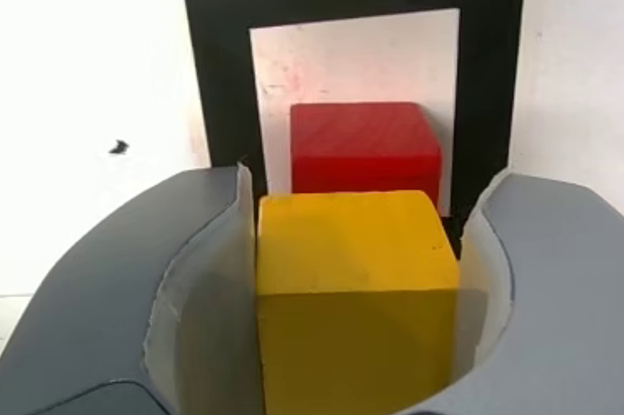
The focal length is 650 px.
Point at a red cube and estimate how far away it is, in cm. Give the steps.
Position in the image: (364, 147)
Edges: (291, 153), (441, 153)
Apparent span = 441 - 291 = 150 px
Actual span ~ 4.0 cm
Depth = focal length * actual span / apparent span = 650 * 4.0 / 150 = 17.3 cm
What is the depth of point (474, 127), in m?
0.208
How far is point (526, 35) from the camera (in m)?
0.192
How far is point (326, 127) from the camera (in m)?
0.191
